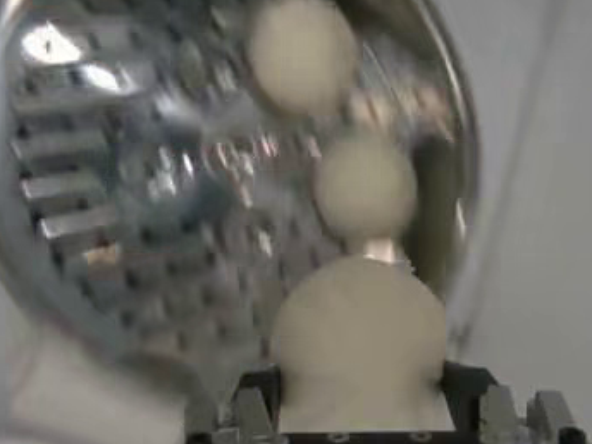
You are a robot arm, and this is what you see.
Estimate depth: the surface at (135,90).
Answer: 35.4 cm
If you stretched a string from the surface at (135,90) straight to the surface at (487,107), how long would it be?
Answer: 45.5 cm
How far do you reckon the surface at (305,145) is from the surface at (391,138)?
Answer: 6.0 cm
Say the depth of the surface at (487,107).
Answer: 66.7 cm
Tell me how far into the scene the surface at (391,138) sits, measured from the camera.
Answer: 39.3 cm
Give the depth of the surface at (250,164) relative to the camera.
Answer: 37.7 cm
Could you estimate how far the surface at (305,145) is from the camera?
Answer: 39.3 cm
Find out if the surface at (92,64) is farther than 23 cm from the camera
Reply YES or NO.
Answer: YES
